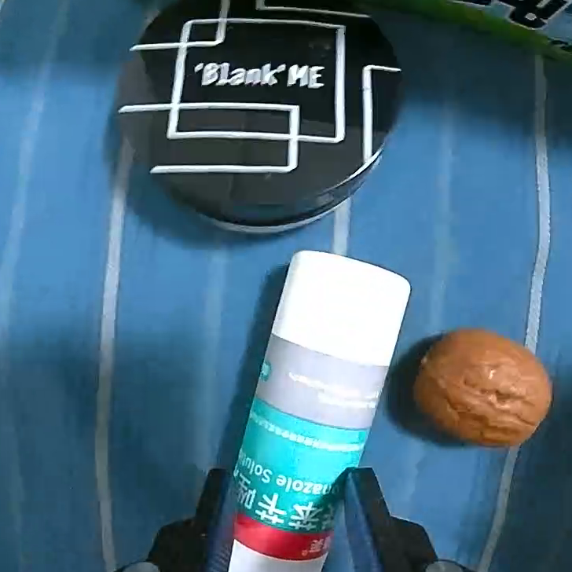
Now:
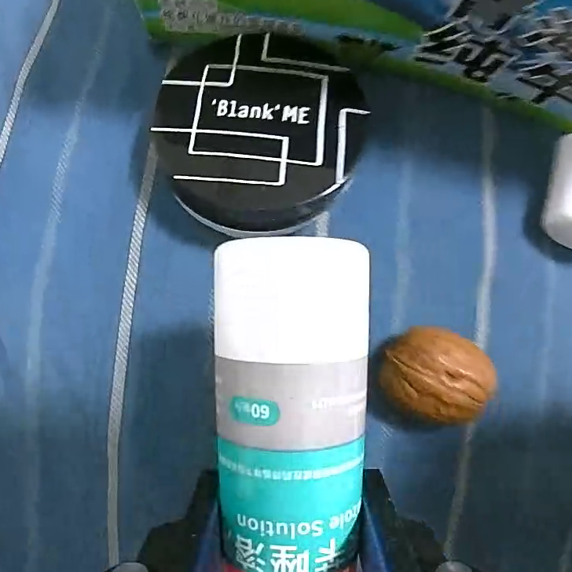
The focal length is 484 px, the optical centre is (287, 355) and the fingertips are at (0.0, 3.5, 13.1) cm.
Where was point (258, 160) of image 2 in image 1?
[260, 139]
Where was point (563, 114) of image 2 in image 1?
out of view
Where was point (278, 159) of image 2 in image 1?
[286, 136]
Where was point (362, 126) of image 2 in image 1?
[392, 86]
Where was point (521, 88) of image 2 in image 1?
out of view
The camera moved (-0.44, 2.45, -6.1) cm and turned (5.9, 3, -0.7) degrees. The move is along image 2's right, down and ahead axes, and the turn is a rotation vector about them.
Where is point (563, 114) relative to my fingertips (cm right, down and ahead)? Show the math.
Same point in image 1: out of view, so can't triangulate
Depth by eye ≈ 15.7 cm
Right of the camera ≈ 11.4 cm
Down from the camera ≈ -9.9 cm
From the fingertips = (right, down, depth) − fingertips = (11.4, -9.9, 15.7) − (0.0, 3.5, 13.1) = (11.4, -13.4, 2.6) cm
Between the fingers? no
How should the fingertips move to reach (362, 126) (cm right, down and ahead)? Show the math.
Same point in image 1: (392, 86)
Lens distortion: too large to triangulate
Depth by eye ≈ 14.9 cm
Right of the camera ≈ 2.6 cm
Down from the camera ≈ -7.7 cm
From the fingertips = (right, down, depth) − fingertips = (2.6, -7.7, 14.9) − (0.0, 3.5, 13.1) = (2.6, -11.2, 1.8) cm
Between the fingers? no
